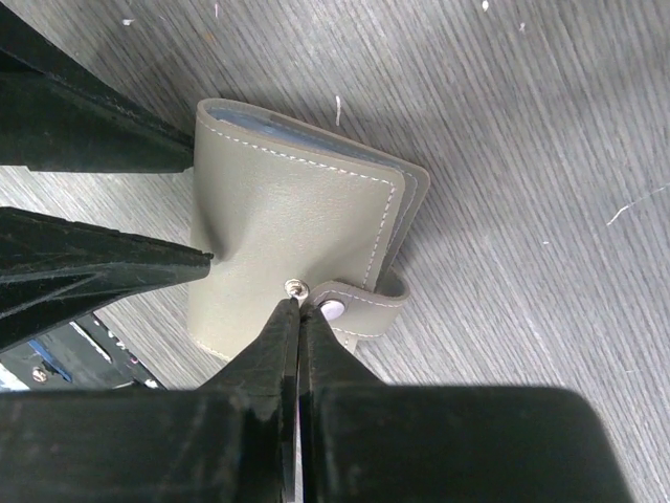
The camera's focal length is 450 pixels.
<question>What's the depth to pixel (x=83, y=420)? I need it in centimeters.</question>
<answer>About 3.2 cm.</answer>
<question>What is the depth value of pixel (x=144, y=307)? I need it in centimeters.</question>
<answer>About 22.6 cm.</answer>
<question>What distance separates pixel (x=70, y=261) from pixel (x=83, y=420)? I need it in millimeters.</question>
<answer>About 89 mm.</answer>
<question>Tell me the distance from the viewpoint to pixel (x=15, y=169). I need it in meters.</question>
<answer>About 0.193 m.</answer>
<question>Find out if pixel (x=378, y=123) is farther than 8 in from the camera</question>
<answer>No.</answer>
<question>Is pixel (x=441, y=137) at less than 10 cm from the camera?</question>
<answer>No.</answer>
